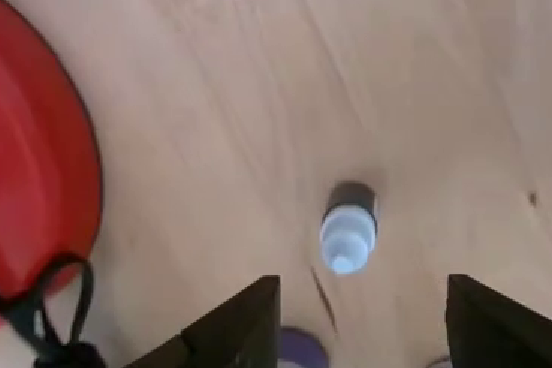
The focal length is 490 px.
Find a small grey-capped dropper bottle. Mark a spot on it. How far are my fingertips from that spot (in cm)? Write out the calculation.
Where the fingertips would meet: at (368, 297), depth ≈ 11.0 cm
Small grey-capped dropper bottle: at (350, 225), depth ≈ 14.9 cm
Forward = object depth - fingertip depth = 14.9 - 11.0 = 3.9 cm
Right of the fingertips ≈ -0.2 cm
Down from the fingertips ≈ -1.5 cm
Distance = sqrt(forward^2 + right^2 + down^2) = sqrt(3.9^2 + (-0.2)^2 + (-1.5)^2) = 4.2 cm
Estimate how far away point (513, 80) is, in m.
0.160
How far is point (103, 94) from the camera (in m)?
0.179
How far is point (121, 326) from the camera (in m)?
0.215
